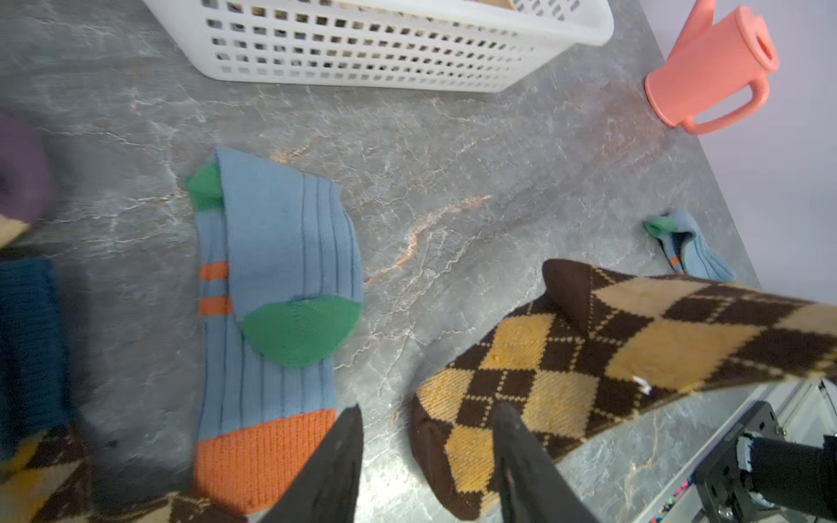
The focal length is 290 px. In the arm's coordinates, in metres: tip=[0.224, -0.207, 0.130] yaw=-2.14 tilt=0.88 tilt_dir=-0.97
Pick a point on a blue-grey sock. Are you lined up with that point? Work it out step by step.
Blue-grey sock: pixel (276, 254)
Going straight down, the gripper lands at: (348, 393)
Gap right in the image ≈ -0.054 m
Gap up in the image ≈ 0.078 m
Image right, in the arm's axes = (cos(yaw), sin(yaw)) = (cos(-2.14), sin(-2.14)) = (-0.539, -0.842)
Image up, in the arm's axes = (-sin(yaw), cos(yaw)) = (0.842, -0.539)
Move = gap right · image right + gap up · image up = -0.054 · (-0.539, -0.842) + 0.078 · (0.842, -0.539) = (0.095, 0.003) m
Goal = tip + move = (0.224, -0.207) + (0.095, 0.003) = (0.319, -0.204) m
Length of the move = √(0.095² + 0.003²) = 0.095 m
Lined up (within 0.02 m)? 0.095 ≥ 0.02, so no
